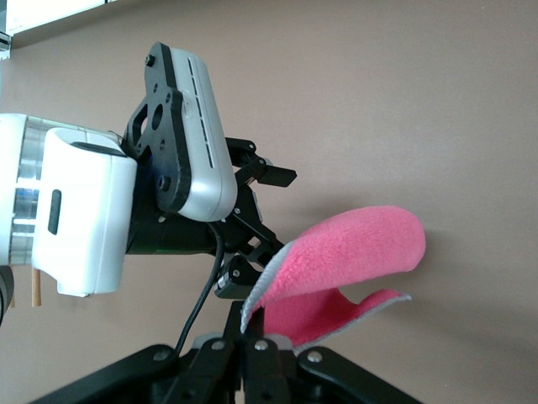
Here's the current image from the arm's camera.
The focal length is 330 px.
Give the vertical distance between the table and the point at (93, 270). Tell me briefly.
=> Its height is 36.5 centimeters.
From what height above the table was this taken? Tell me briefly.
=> The camera is at 47.7 centimeters.
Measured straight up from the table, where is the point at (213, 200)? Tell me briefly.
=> It's 32.6 centimeters up.
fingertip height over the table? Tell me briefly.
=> The drop is 33.4 centimeters.
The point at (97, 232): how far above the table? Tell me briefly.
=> Its height is 36.5 centimeters.
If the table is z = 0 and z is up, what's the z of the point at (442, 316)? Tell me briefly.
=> It's 0.0 centimeters up.
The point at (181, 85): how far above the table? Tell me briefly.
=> It's 32.0 centimeters up.
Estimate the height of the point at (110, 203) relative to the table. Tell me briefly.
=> Its height is 36.0 centimeters.
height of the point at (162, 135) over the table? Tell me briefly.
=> It's 33.1 centimeters up.
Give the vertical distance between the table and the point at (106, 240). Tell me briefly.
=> Its height is 36.1 centimeters.
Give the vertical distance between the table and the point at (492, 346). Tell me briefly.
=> Its height is 0.0 centimeters.
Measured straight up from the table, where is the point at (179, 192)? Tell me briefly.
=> Its height is 34.1 centimeters.
